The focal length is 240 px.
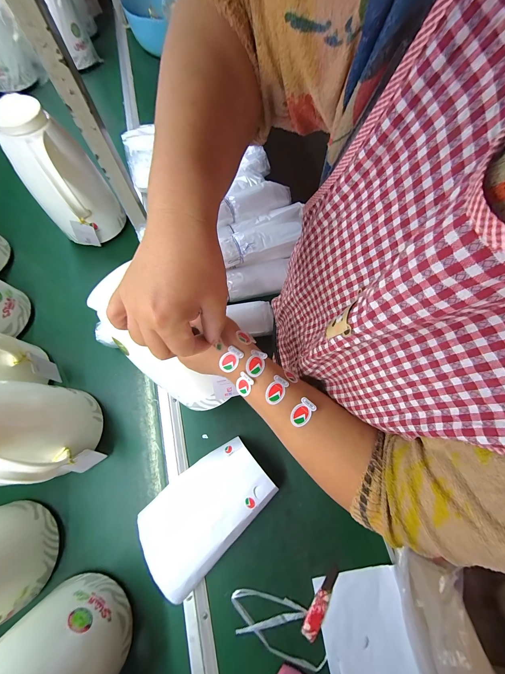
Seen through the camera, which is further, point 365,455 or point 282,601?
point 282,601

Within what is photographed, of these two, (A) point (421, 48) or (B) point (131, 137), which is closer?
(A) point (421, 48)

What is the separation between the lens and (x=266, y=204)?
66.8cm

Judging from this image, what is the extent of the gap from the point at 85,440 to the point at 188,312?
0.42m

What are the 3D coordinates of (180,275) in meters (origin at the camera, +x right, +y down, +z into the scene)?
(-0.049, -0.042, 0.172)

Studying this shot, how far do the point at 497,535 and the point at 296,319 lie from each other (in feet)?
0.86

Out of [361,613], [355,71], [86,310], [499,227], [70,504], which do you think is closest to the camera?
[499,227]

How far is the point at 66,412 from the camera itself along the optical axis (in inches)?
16.92

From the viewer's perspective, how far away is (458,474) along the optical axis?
0.534 ft

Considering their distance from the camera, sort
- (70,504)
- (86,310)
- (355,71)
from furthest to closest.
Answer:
(86,310) → (70,504) → (355,71)

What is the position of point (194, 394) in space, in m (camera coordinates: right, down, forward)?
(-0.096, 0.099, 0.410)

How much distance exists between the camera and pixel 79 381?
54.5cm

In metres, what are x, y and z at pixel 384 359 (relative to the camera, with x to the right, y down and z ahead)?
(0.109, 0.020, 0.193)

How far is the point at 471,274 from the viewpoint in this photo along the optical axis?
0.11m

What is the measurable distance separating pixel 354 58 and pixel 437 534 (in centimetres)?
35.3

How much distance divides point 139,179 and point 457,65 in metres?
0.78

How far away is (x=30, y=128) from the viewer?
46.5cm

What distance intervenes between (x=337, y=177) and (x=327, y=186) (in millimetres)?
15

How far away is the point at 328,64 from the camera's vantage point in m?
0.19

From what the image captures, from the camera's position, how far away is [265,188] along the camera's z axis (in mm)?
669

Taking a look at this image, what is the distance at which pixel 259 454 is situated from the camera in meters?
0.48

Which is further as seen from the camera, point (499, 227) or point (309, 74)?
point (309, 74)

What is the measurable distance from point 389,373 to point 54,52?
54.4 centimetres
